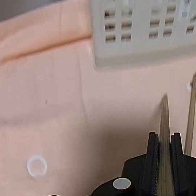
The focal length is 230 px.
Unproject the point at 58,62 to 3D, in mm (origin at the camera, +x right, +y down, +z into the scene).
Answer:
(-67, -57, 365)

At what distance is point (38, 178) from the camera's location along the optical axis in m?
0.239

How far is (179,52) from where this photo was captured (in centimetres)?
34.0

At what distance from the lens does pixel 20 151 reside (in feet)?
0.858

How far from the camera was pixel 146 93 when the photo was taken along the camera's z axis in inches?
11.97

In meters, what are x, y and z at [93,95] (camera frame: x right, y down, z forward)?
(-0.006, -0.003, 0.311)

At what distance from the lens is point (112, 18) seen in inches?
11.05

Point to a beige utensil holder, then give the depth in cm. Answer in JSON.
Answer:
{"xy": [152, 18], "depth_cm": 28.5}

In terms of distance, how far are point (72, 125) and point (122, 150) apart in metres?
0.070

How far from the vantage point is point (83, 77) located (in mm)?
336

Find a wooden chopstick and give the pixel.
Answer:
(165, 113)

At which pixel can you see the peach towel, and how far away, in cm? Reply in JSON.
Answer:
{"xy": [46, 99], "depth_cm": 31.3}

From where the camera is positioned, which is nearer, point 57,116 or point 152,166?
point 152,166

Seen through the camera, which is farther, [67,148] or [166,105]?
[166,105]

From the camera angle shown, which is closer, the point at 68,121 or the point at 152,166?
the point at 152,166

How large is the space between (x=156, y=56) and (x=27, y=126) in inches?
8.54

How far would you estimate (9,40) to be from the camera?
37.8cm

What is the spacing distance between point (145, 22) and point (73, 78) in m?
0.133

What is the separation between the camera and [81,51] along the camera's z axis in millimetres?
376

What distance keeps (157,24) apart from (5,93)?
24.6cm
